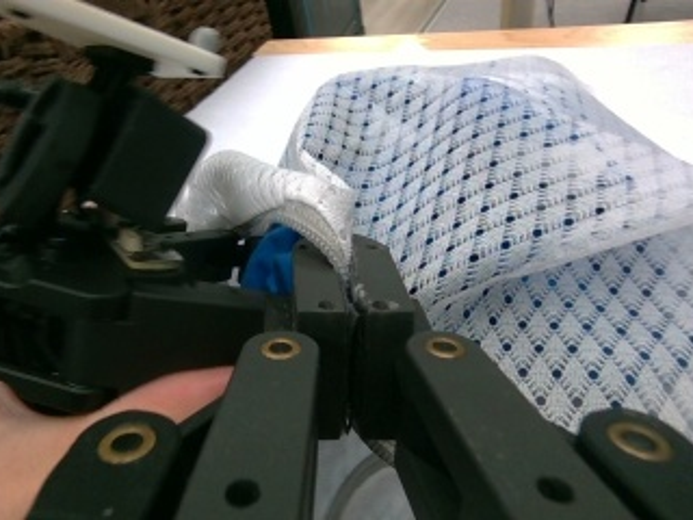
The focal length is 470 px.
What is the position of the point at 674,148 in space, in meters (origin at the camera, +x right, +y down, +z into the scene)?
(0.166, -0.057, 0.252)

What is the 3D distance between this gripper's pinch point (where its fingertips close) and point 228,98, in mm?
325

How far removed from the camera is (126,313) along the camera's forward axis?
3.75 inches

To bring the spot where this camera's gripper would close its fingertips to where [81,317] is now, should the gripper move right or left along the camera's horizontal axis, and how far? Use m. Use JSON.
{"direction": "left", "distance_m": 0.051}

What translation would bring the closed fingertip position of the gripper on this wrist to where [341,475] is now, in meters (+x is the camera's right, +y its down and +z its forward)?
(-0.002, 0.066, 0.046)

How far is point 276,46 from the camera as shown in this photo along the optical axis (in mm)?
452

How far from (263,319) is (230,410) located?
0.040m

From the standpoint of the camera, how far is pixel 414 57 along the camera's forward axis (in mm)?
388

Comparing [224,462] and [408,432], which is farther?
[408,432]

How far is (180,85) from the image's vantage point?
1.212 ft

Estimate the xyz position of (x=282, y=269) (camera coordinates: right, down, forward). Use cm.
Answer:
(-1.7, 0.2, 12.0)

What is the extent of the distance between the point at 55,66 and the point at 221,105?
0.134 metres

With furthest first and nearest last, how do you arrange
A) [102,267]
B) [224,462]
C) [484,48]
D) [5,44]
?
[484,48], [5,44], [102,267], [224,462]

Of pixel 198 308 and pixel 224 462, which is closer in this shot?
pixel 224 462

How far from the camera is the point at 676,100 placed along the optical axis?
27.9cm

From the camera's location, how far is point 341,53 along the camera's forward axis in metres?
0.420

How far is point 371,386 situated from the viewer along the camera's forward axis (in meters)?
0.081

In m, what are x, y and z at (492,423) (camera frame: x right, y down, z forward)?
(0.018, 0.020, 0.059)

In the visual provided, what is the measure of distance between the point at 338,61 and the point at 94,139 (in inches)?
13.58

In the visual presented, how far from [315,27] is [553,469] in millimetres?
1794

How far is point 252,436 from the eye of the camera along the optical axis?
5.5cm

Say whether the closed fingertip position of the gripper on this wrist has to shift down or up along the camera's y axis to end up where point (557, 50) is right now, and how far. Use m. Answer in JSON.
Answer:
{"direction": "up", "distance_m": 0.156}

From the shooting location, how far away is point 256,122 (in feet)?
1.149

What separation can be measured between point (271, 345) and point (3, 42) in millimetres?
277

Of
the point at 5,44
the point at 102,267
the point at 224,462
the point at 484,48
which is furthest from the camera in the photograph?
the point at 484,48

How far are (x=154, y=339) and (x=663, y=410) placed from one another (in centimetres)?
15.8

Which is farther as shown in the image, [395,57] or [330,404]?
[395,57]
